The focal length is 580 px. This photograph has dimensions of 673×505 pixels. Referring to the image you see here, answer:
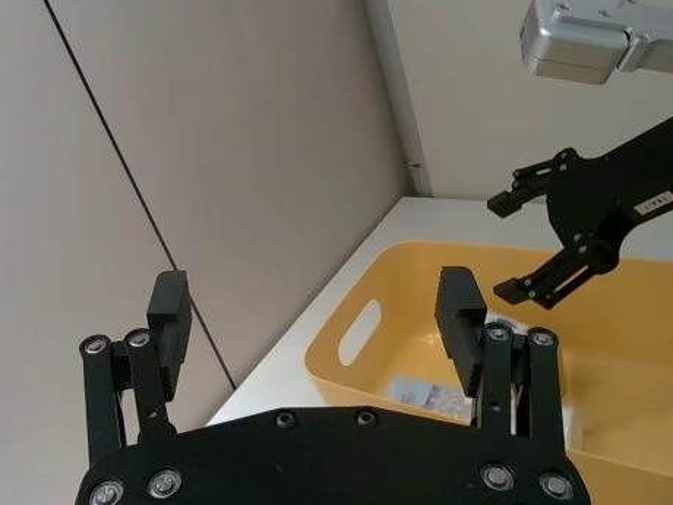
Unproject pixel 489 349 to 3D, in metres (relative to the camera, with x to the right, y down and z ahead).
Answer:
(0.040, 0.025, 0.157)

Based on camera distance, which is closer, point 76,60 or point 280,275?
point 76,60

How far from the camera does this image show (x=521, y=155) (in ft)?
2.504

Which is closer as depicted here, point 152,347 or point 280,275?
point 152,347

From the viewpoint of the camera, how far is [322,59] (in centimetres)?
70.4

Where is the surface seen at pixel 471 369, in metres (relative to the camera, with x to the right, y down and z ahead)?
(0.036, 0.031, 0.159)

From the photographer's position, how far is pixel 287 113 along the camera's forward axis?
0.662m

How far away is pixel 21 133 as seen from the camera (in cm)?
41.4

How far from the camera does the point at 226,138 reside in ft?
1.934

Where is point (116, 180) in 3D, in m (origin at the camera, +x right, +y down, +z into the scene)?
(-0.193, -0.063, 0.488)

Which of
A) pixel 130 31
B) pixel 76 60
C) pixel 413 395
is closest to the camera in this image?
pixel 76 60

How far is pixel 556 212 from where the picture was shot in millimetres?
365

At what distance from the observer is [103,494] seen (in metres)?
0.112

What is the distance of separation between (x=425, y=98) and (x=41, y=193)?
52.4 centimetres

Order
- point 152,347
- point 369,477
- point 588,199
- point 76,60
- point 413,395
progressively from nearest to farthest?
point 369,477 < point 152,347 < point 588,199 < point 76,60 < point 413,395

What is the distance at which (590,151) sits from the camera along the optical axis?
713mm

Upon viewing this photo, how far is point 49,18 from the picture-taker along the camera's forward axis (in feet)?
1.379

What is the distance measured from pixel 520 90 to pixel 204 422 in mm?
533

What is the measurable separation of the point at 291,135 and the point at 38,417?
1.305ft

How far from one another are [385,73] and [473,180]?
0.195 metres

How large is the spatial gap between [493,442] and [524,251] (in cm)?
41.3

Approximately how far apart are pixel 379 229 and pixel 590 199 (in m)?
0.493
